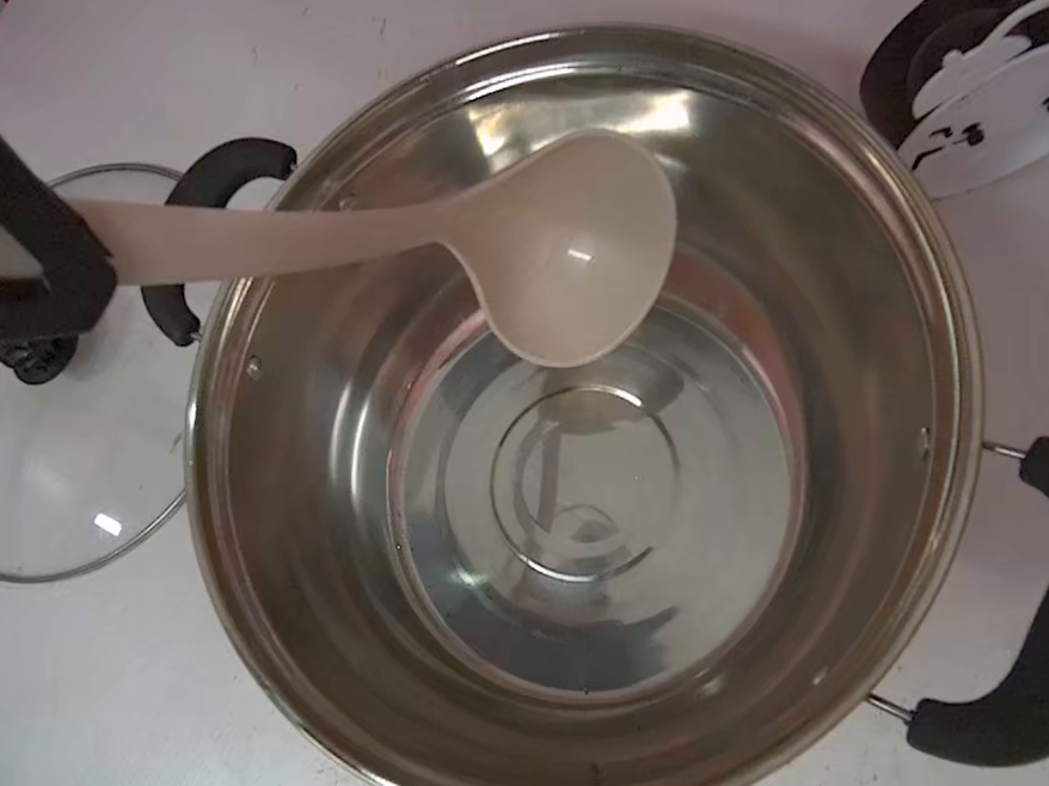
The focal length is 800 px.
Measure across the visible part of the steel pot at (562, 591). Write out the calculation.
Physical span ≈ 26.0 cm
Edge pixels: (187, 490), (978, 367)
Apparent span = sqrt((978 - 187)^2 + (490 - 367)^2) = 801 px
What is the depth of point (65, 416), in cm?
47.2
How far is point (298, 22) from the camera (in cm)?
50.4
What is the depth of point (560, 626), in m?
0.366
